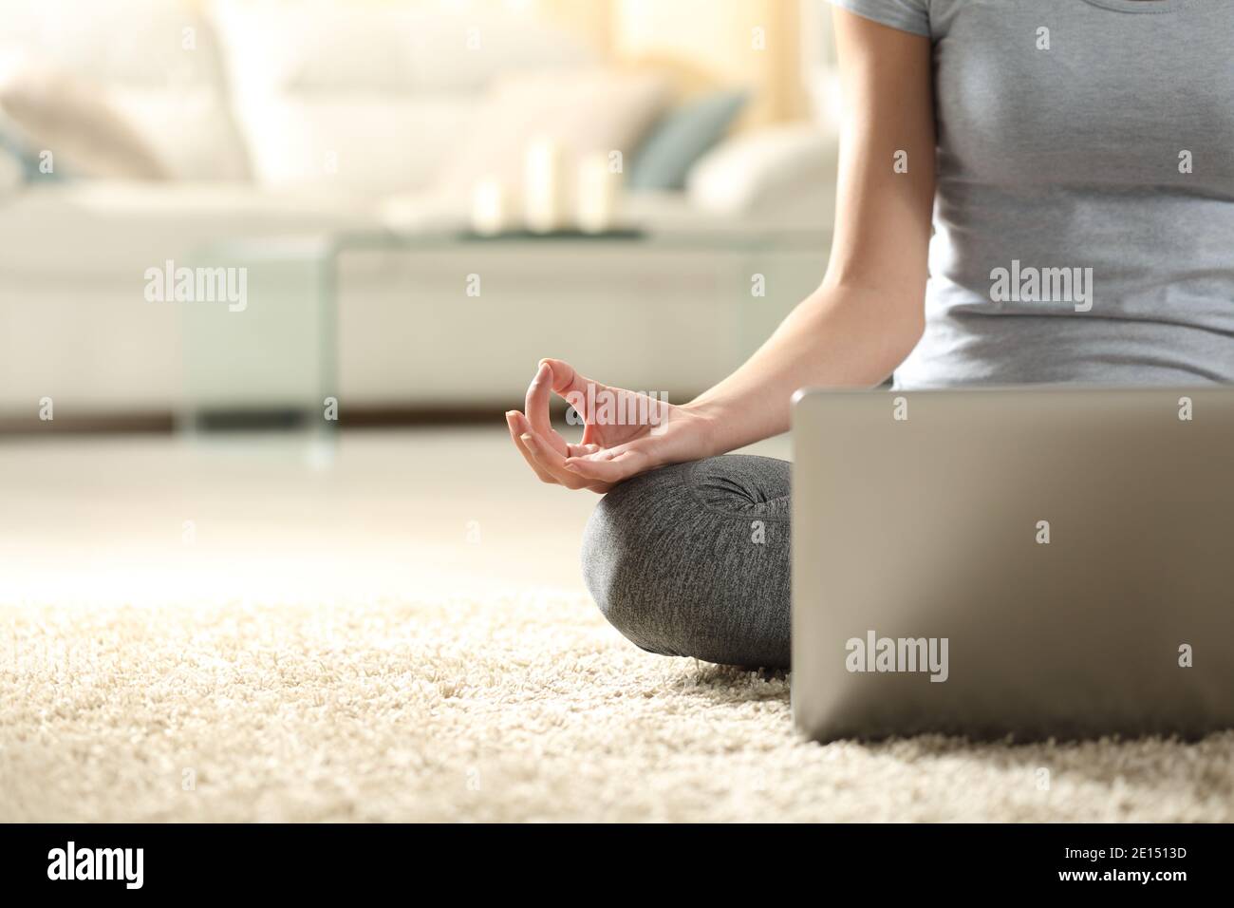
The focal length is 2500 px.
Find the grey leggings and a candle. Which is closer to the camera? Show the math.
Grey leggings: pixel (696, 561), depth ≈ 203.7 cm
Candle: pixel (543, 187), depth ≈ 459.6 cm
Depths: 203.7 < 459.6
Closer to the camera: grey leggings
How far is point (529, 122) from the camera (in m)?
5.406
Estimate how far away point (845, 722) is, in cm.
186.0
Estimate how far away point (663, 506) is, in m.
2.031
